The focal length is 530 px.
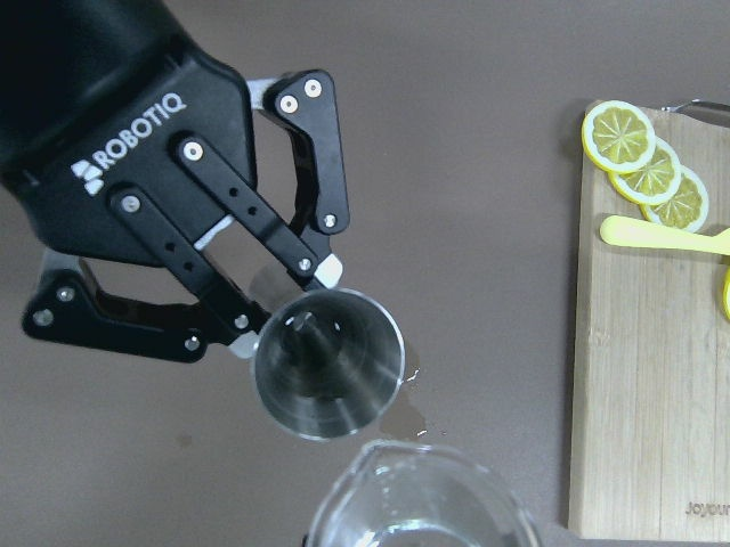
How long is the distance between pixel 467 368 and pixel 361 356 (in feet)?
0.738

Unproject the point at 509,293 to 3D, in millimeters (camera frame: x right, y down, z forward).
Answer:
(108, 17, 400)

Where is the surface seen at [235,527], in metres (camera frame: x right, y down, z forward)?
(-0.087, 0.171, 0.351)

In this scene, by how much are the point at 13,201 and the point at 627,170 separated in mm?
436

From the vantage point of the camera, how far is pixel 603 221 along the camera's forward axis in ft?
1.292

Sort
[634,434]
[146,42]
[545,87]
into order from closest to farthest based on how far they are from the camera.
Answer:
1. [146,42]
2. [634,434]
3. [545,87]

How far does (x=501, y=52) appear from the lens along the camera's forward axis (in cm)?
42.0

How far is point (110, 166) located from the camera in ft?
0.529

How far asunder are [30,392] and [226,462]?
0.133 m

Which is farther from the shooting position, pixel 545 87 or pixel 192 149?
pixel 545 87

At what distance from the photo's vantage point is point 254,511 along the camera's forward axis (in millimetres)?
355

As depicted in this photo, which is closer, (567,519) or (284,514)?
(284,514)

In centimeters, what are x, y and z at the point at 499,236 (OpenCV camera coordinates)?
(10.1, -2.7, 40.4)

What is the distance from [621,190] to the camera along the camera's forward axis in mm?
398

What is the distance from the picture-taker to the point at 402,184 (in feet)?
1.297

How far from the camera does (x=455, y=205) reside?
1.314ft

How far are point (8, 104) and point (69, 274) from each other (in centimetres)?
5.4

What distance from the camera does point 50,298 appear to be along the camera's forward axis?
164 mm

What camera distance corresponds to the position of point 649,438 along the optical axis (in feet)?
1.276

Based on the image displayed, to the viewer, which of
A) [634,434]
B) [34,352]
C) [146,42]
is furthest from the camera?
[634,434]

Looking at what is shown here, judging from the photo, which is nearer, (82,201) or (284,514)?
(82,201)

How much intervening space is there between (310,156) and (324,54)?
0.244 meters

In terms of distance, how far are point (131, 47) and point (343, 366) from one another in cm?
11.9
